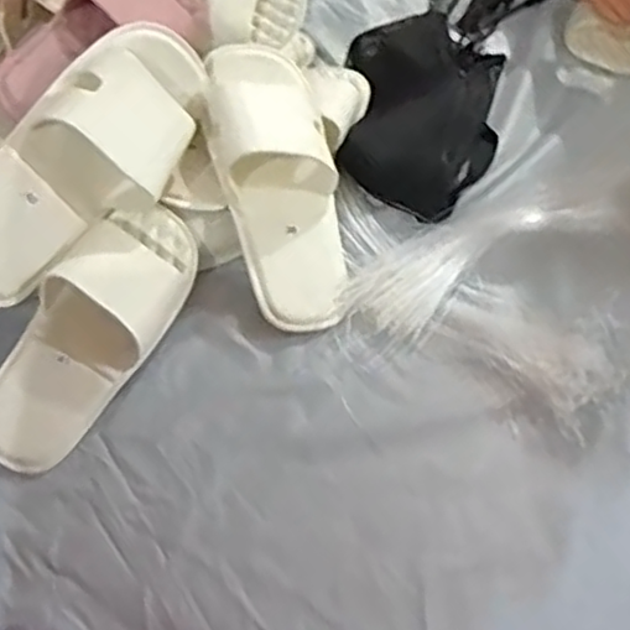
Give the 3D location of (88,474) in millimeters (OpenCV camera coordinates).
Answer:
(-174, 123, 611)

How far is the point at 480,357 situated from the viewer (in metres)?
0.697

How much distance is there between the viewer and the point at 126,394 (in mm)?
671

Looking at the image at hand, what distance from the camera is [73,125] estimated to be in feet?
2.121

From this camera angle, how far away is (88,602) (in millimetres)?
598

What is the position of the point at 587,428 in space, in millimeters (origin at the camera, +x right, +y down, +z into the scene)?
(222, 93, 663)

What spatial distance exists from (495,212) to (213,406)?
0.327 metres

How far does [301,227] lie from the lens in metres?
0.737

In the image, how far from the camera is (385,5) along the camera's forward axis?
965mm

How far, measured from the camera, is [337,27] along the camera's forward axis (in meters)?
0.944

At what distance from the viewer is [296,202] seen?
2.432 ft

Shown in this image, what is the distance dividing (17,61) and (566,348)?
1.749 feet

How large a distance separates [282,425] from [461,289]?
0.684ft

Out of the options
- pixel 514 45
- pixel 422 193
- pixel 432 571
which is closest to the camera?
pixel 432 571

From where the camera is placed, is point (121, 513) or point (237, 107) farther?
point (237, 107)

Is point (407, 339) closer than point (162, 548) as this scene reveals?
No

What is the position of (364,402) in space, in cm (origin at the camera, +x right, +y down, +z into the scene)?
(4.1, 7.3, 66.9)

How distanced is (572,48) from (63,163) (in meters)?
0.600

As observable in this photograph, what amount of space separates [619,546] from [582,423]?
0.098m

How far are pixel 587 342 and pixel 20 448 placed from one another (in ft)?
1.595

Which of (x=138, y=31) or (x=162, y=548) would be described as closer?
(x=162, y=548)

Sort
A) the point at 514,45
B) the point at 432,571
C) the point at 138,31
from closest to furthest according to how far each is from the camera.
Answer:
the point at 432,571 → the point at 138,31 → the point at 514,45

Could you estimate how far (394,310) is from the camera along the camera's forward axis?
714 millimetres
